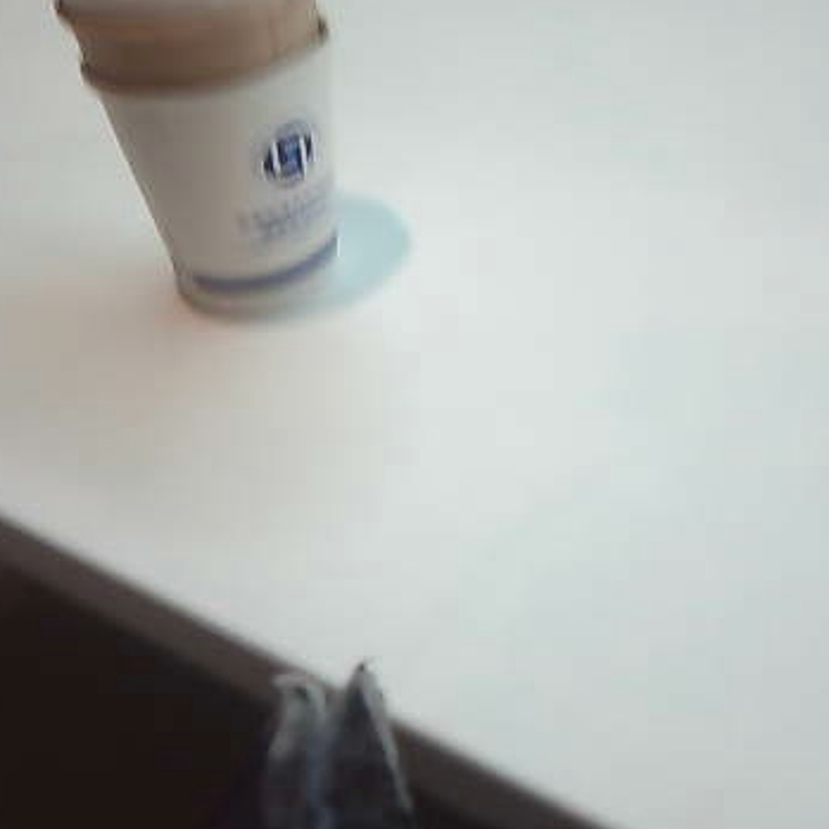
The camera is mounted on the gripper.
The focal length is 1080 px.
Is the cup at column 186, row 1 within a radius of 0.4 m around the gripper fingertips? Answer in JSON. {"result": true}
